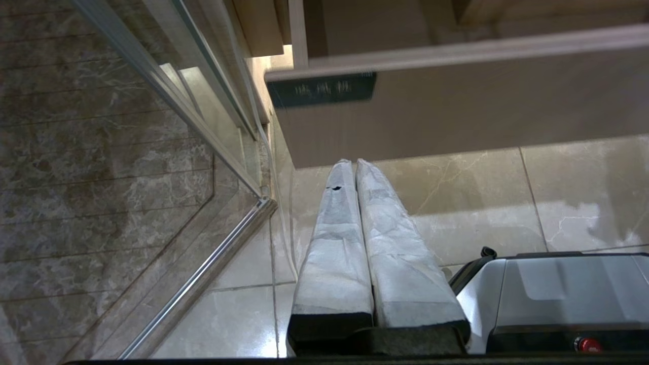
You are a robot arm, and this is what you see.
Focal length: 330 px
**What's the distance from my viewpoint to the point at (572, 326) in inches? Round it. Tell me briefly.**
17 inches, roughly.

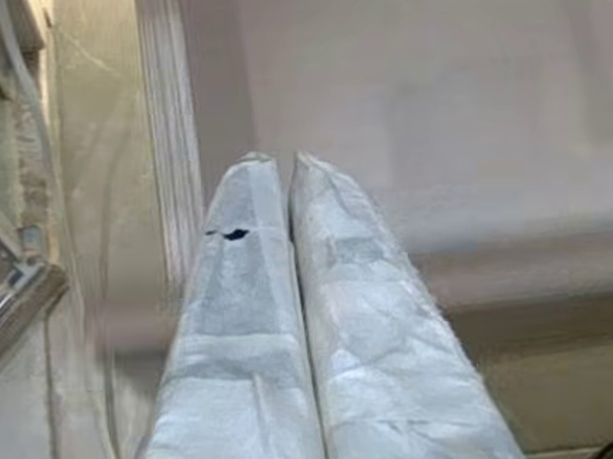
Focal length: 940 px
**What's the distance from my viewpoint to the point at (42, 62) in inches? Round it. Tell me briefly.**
27 inches, roughly.

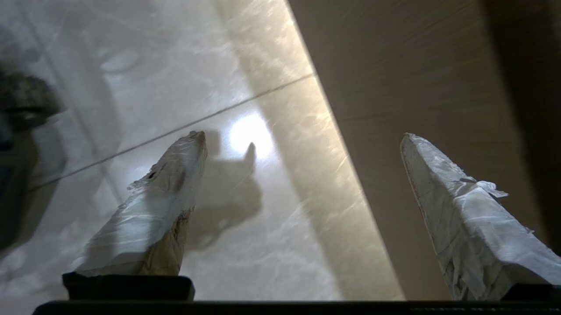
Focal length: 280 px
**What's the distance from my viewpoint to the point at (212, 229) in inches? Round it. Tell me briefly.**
23 inches, roughly.

